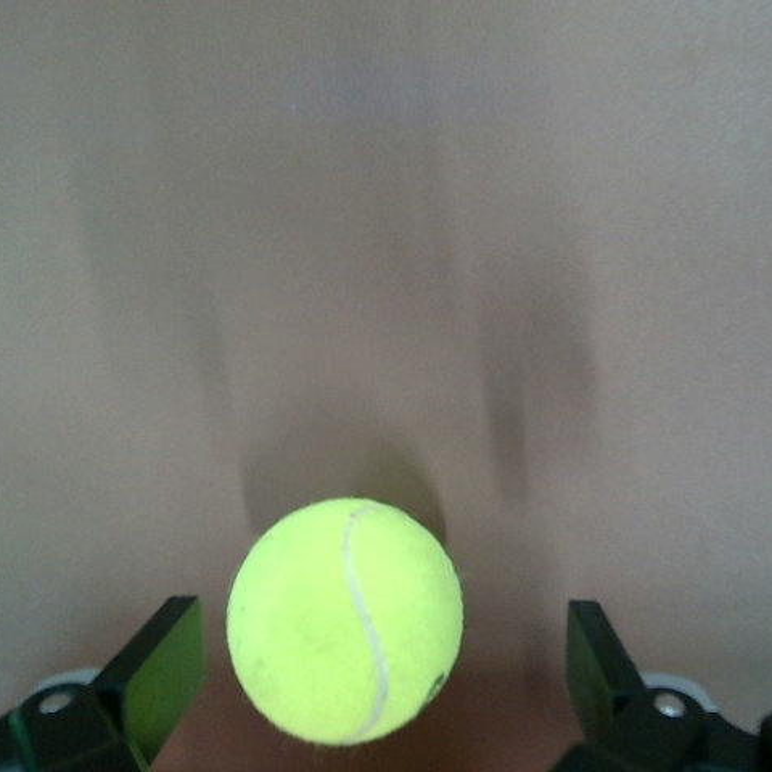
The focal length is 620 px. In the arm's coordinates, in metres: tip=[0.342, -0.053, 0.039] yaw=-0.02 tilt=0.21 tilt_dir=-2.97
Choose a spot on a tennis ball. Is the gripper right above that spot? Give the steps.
Tennis ball: at (343, 603)
Going straight down, the gripper lands at: (390, 615)
Gap right in the picture ~ -0.003 m
Gap up in the picture ~ 0.016 m
Picture right, in the arm's axes = (cos(yaw), sin(yaw)) = (cos(-0.02), sin(-0.02)) = (1.000, -0.020)
Picture up, in the arm's axes = (-sin(yaw), cos(yaw)) = (0.020, 1.000)
Move = gap right * picture right + gap up * picture up = -0.003 * (1.000, -0.020) + 0.016 * (0.020, 1.000) = (-0.003, 0.016) m
New position = tip + move = (0.342, -0.053) + (-0.003, 0.016) = (0.339, -0.037) m
Length of the move = sqrt((-0.003)**2 + 0.016**2) = 0.016 m
Lined up (within 0.02 m)? 0.016 < 0.02, so yes
